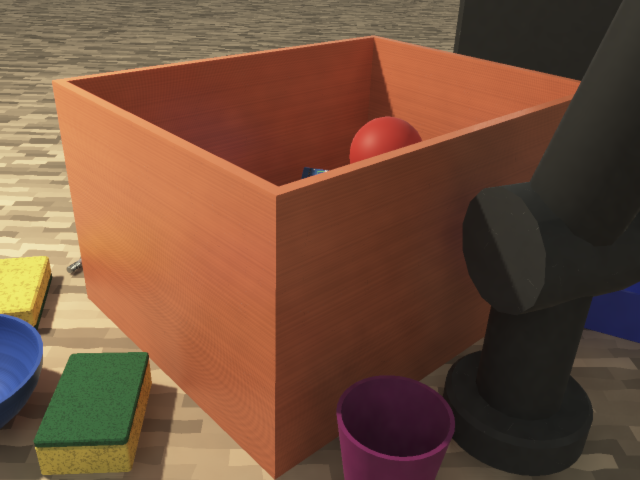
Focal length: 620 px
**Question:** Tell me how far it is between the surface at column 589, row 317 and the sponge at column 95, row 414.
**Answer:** About 45.7 cm

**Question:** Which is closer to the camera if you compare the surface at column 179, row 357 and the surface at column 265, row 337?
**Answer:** The surface at column 265, row 337

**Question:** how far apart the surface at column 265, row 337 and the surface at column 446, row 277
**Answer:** About 17.9 cm

